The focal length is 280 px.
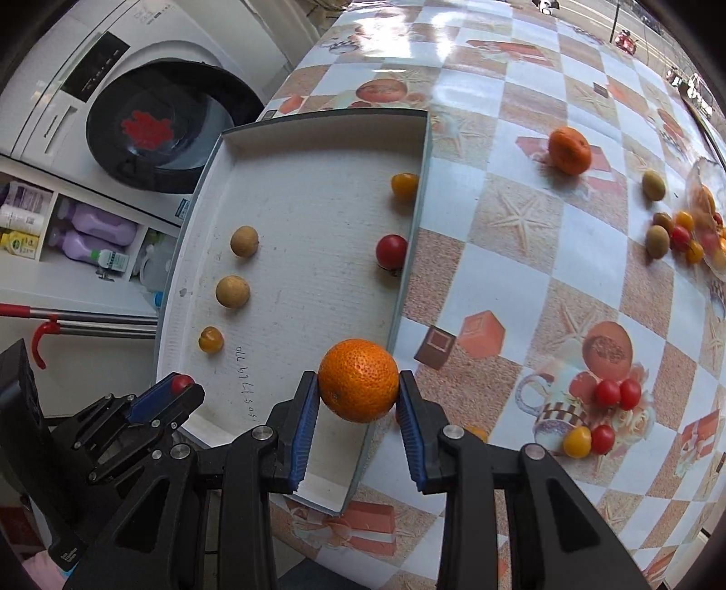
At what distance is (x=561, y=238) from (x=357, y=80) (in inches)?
9.82

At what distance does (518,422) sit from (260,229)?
0.817 ft

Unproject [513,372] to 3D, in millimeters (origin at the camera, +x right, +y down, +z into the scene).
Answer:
(102, 40, 157)

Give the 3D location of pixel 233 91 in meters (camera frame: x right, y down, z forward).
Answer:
(-0.232, -0.413, 0.369)

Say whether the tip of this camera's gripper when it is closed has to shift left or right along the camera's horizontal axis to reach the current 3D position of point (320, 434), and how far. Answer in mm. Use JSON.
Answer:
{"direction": "left", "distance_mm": 28}

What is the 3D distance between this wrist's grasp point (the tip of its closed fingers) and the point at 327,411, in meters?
0.073

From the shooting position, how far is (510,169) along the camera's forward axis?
0.169 metres

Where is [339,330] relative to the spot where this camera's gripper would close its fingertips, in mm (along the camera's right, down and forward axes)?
(-13, -22, 63)

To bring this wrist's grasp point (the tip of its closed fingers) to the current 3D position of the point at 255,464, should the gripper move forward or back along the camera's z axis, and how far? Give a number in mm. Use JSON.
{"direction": "back", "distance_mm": 68}

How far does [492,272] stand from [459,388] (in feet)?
0.261

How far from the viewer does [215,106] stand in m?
0.497

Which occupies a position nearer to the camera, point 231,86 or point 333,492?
point 333,492

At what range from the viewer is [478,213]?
6.90 inches

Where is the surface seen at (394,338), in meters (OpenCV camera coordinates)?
(0.023, 0.017, 0.166)

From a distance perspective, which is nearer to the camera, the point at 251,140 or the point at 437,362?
the point at 437,362

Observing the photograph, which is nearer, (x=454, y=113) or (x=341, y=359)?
(x=341, y=359)

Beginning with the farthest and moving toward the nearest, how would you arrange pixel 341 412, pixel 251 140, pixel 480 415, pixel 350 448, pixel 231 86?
pixel 231 86 → pixel 251 140 → pixel 350 448 → pixel 480 415 → pixel 341 412

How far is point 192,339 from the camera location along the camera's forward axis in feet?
0.775

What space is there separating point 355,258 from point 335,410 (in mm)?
116

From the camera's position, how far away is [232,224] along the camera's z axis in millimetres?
236

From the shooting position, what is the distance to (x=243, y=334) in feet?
0.705

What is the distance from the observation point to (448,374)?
0.171 m

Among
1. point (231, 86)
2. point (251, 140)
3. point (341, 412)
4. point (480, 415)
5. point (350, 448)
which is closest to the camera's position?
point (341, 412)

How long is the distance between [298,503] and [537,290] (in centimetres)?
24.2

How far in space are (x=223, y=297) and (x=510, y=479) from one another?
0.209m

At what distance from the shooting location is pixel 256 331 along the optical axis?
21.2cm

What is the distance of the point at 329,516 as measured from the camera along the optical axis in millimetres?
178
